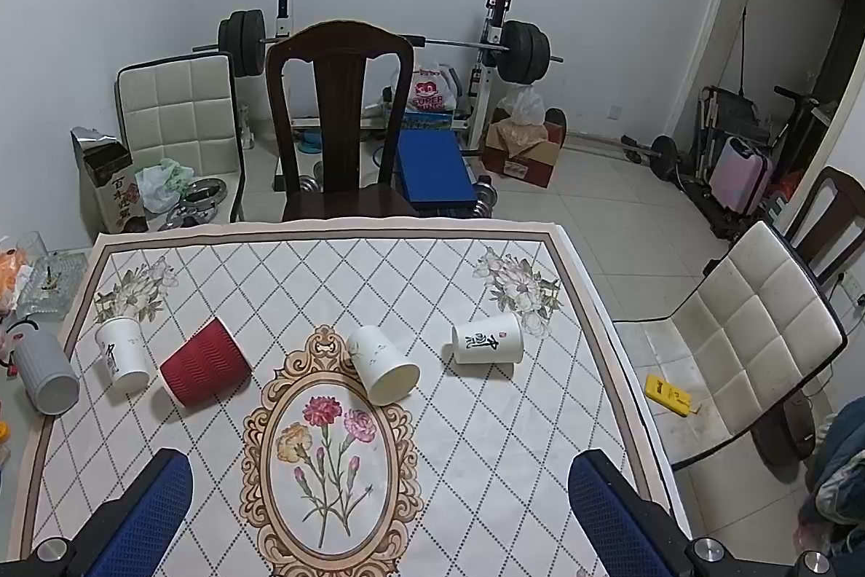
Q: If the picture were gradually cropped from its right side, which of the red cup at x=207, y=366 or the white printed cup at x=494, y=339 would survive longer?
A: the red cup
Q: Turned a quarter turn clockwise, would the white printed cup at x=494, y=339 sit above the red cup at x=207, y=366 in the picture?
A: no
